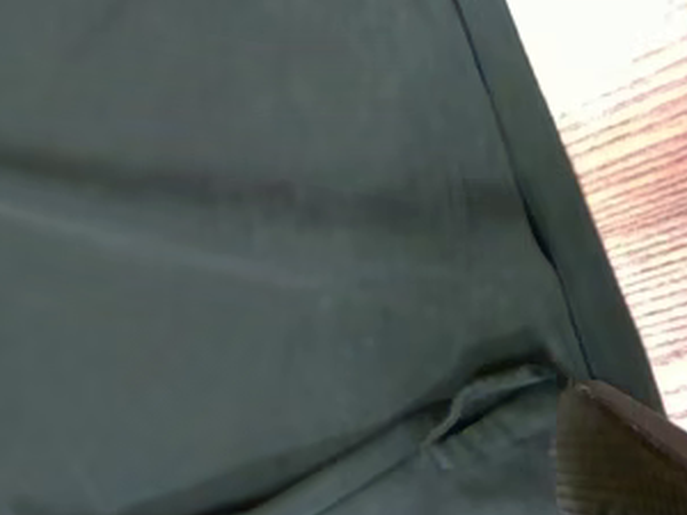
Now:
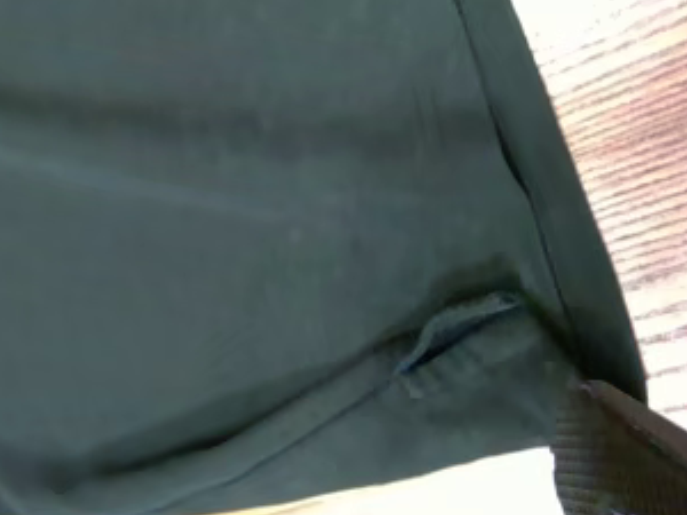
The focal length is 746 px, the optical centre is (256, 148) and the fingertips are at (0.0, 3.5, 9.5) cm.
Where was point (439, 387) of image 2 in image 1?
[469, 458]
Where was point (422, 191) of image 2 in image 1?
[451, 264]
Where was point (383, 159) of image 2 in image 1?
[413, 232]
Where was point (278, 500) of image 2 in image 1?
out of view
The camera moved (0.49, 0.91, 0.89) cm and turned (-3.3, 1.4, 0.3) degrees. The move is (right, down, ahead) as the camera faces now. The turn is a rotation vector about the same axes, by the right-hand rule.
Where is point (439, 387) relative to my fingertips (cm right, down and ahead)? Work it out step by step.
In image 1: (469, 458)
Lens distortion: small
Corrected for the turn = (469, 458) rotated by (3.3, -1.4, -0.3) degrees = (447, 406)
Disparity in y = 406 - 387 = 19 px
Pixels from centre = 406 - 148 = 258 px
Depth = (focal length × move down - pixels from centre × move ahead) / disparity = (746 × 0.91 - 258 × 0.89) / 19 = (678.86 - 229.62) / 19 = 449.24 / 19 = 23.6 cm
Right of the camera = (x - centre x) × depth / focal length = (439 - 256) × 23.6 / 746 = 5.8 cm
Down from the camera = (y - centre y) × depth / focal length = (387 - 148) × 23.6 / 746 = 7.6 cm
From the fingertips = (right, down, depth) - fingertips = (5.8, 7.6, 23.6) - (0.0, 3.5, 9.5) = (5.8, 4.1, 14.1) cm
Between the fingers? no
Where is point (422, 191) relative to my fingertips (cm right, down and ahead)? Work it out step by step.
In image 1: (451, 264)
Lens distortion: small
Corrected for the turn = (451, 264) rotated by (3.3, -1.4, -0.3) degrees = (431, 219)
Disparity in y = 219 - 191 = 28 px
Pixels from centre = 219 - 148 = 71 px
Depth = (focal length × move down - pixels from centre × move ahead) / disparity = (746 × 0.91 - 71 × 0.89) / 28 = (678.86 - 63.19) / 28 = 615.67 / 28 = 22.0 cm
Right of the camera = (x - centre x) × depth / focal length = (422 - 256) × 22.0 / 746 = 4.9 cm
Down from the camera = (y - centre y) × depth / focal length = (191 - 148) × 22.0 / 746 = 1.3 cm
From the fingertips = (right, down, depth) - fingertips = (4.9, 1.3, 22.0) - (0.0, 3.5, 9.5) = (4.9, -2.2, 12.5) cm
Between the fingers? no
